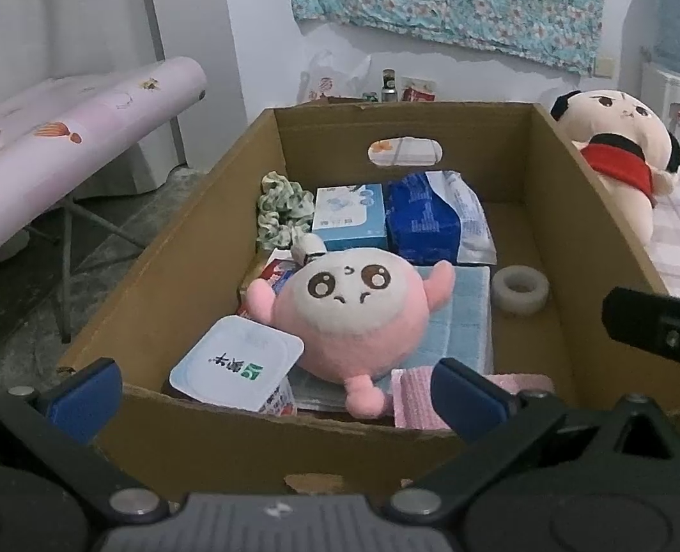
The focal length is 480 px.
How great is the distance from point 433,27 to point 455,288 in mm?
1630

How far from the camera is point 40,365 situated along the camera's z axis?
3.060 feet

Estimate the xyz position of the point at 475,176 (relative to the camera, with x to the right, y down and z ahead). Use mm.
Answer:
(146, -104, 491)

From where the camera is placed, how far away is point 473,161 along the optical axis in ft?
1.58

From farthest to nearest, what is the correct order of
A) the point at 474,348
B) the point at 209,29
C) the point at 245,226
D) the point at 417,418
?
the point at 209,29 > the point at 245,226 > the point at 474,348 > the point at 417,418

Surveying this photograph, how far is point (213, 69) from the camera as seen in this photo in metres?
1.41

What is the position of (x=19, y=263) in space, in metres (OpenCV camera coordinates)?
(-0.986, -0.029, 1.247)

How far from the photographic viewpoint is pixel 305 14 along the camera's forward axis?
1.72 meters

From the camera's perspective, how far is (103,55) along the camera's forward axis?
1.24 metres

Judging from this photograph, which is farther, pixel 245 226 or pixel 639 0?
pixel 639 0

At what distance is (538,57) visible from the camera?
1.60 meters

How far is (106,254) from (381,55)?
1.29 m

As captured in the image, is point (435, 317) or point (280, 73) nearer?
point (435, 317)

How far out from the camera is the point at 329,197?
0.49 metres

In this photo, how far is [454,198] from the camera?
419mm

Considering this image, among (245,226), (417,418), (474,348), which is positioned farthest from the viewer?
(245,226)

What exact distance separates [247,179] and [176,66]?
80.3 cm

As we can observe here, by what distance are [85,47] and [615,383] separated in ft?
4.98

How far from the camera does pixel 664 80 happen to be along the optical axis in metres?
1.33

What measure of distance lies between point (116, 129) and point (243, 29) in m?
0.77

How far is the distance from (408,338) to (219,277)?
155mm

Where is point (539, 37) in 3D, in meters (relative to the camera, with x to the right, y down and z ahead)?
(0.788, -0.879, 1.544)

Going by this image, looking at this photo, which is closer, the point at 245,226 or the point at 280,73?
the point at 245,226
